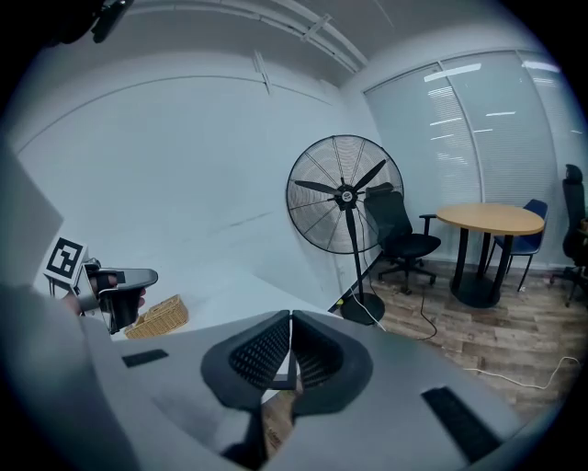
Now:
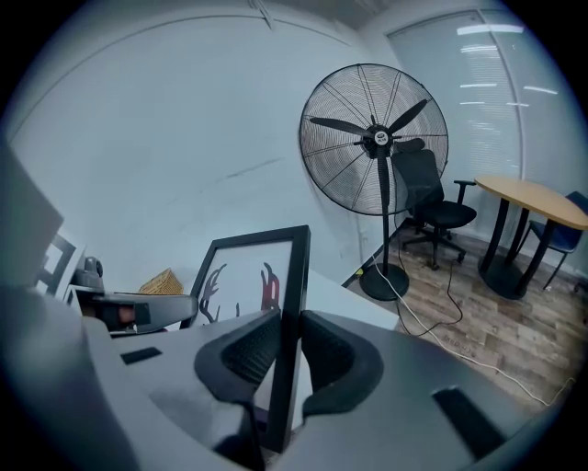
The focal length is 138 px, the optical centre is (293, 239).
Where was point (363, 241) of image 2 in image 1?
[341, 275]
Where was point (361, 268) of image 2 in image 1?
[341, 298]
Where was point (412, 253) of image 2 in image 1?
[387, 282]
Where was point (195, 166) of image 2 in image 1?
[206, 216]
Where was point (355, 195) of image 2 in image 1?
[330, 238]
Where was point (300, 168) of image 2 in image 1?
[286, 219]
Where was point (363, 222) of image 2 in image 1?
[339, 259]
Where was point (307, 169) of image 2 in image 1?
[291, 219]
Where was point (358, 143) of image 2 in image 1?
[331, 199]
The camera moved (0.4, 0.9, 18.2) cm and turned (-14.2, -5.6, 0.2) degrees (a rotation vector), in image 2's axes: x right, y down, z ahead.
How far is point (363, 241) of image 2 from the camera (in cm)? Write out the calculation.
Same point in image 1: (341, 275)
Lens distortion: small
Without the rotation = (341, 275) rotated by (14.2, 5.6, -0.2) degrees = (355, 240)
Parallax in x = 355 − 363 = -8 px, too small to triangulate
Depth by eye ≈ 107.4 cm
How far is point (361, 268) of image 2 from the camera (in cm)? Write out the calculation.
Same point in image 1: (341, 298)
Lens distortion: small
Without the rotation = (341, 298) rotated by (14.2, 5.6, -0.2) degrees = (353, 262)
Parallax in x = 353 − 361 = -8 px, too small to triangulate
Depth by eye ≈ 115.5 cm
